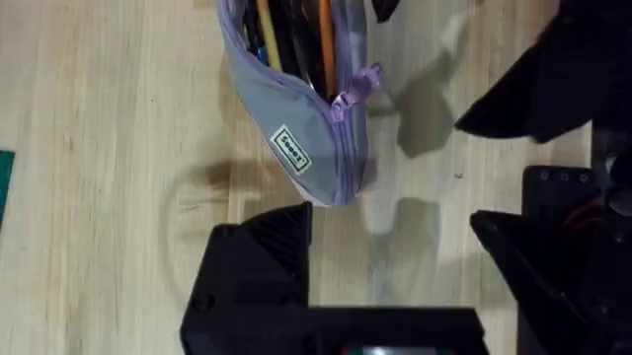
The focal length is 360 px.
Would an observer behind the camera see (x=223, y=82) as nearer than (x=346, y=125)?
No

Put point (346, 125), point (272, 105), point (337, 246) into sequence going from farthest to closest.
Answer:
point (337, 246) > point (272, 105) > point (346, 125)

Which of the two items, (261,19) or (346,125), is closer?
(346,125)

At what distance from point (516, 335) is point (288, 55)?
0.350 meters

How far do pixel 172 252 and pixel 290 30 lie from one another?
0.230m

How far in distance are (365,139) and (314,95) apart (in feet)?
0.192

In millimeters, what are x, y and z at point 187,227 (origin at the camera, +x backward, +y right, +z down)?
(-337, -118, 43)

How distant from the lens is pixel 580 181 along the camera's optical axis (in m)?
0.355

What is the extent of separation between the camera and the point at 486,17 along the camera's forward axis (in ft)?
1.189

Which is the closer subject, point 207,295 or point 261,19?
point 207,295

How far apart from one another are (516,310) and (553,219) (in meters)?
0.097

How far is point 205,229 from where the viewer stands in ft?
1.110

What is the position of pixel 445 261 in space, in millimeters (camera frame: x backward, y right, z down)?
(-354, 131, 80)

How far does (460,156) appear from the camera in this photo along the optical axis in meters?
0.357

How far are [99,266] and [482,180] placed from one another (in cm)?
37.5

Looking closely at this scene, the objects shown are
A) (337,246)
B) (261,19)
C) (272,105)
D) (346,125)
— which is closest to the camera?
(346,125)

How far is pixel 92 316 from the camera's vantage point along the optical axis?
1.081 ft

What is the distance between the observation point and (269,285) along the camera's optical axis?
0.405ft

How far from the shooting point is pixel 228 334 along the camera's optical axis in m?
0.103

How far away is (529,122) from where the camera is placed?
0.166 meters

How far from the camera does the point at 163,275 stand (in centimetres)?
33.5

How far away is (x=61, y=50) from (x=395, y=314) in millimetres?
380

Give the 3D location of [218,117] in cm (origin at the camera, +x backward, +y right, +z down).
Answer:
(-34.1, -9.0, -6.0)
